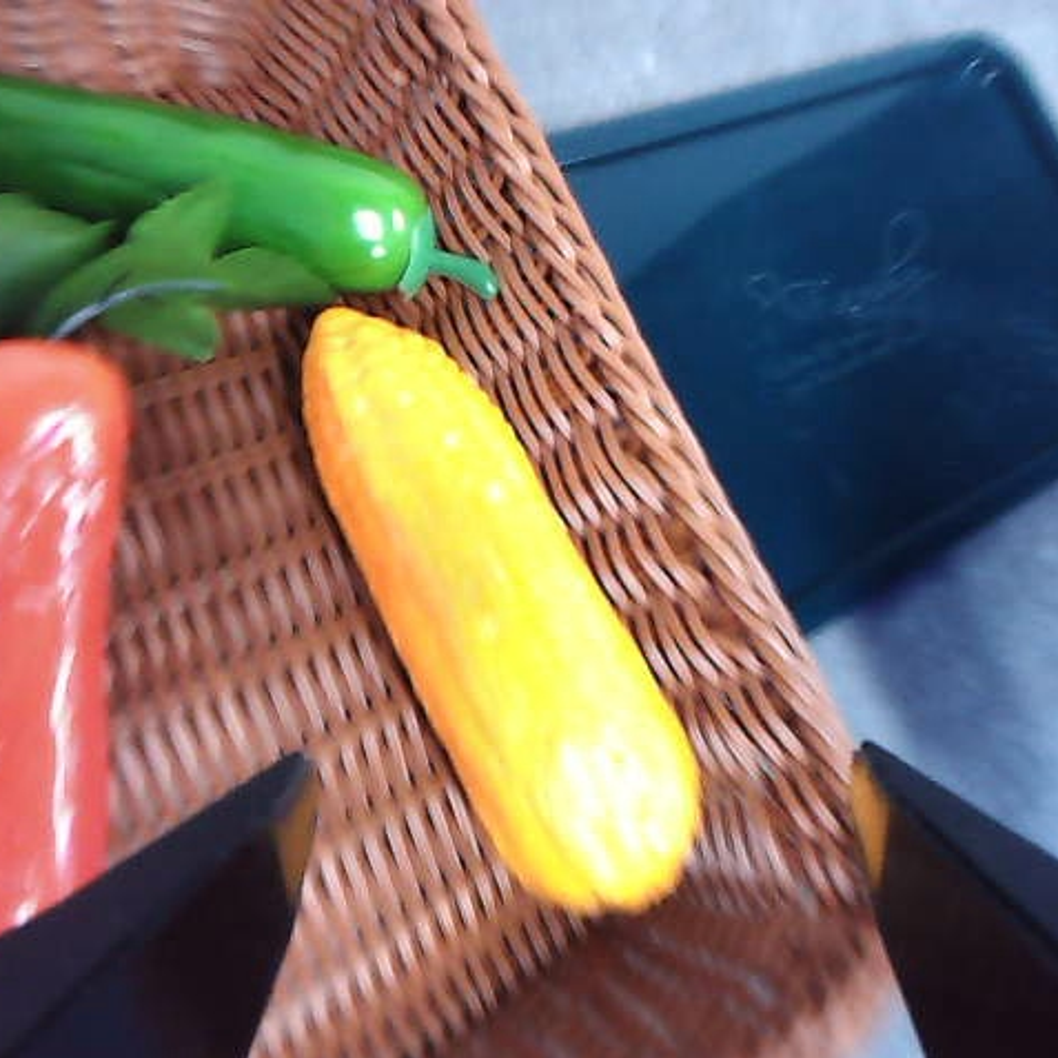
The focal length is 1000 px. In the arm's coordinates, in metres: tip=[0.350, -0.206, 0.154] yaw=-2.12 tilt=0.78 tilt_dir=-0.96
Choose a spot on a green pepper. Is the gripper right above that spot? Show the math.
Green pepper: at (151, 187)
Spot straight below the gripper: (401, 830)
Error right in the image ≈ -0.066 m
Error up in the image ≈ 0.124 m
Image right, in the arm's axes = (cos(yaw), sin(yaw)) = (cos(-2.12), sin(-2.12)) = (-0.522, -0.853)
Image up, in the arm's axes = (-sin(yaw), cos(yaw)) = (0.853, -0.522)
Move = error right · image right + error up · image up = -0.066 · (-0.522, -0.853) + 0.124 · (0.853, -0.522) = (0.140, -0.008) m
Goal = tip + move = (0.350, -0.206) + (0.140, -0.008) = (0.490, -0.214) m
Length of the move = √(0.140² + (-0.008)²) = 0.140 m
Lined up (within 0.02 m)? 0.140 ≥ 0.02, so no
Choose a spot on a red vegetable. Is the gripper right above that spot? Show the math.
Red vegetable: at (5, 624)
Spot straight below the gripper: (401, 830)
Error right in the image ≈ -0.079 m
Error up in the image ≈ 0.033 m
Image right, in the arm's axes = (cos(yaw), sin(yaw)) = (cos(-2.12), sin(-2.12)) = (-0.522, -0.853)
Image up, in the arm's axes = (-sin(yaw), cos(yaw)) = (0.853, -0.522)
Move = error right · image right + error up · image up = -0.079 · (-0.522, -0.853) + 0.033 · (0.853, -0.522) = (0.069, 0.050) m
Goal = tip + move = (0.350, -0.206) + (0.069, 0.050) = (0.419, -0.156) m
Length of the move = √(0.069² + 0.050²) = 0.085 m
Lined up (within 0.02 m)? 0.085 ≥ 0.02, so no
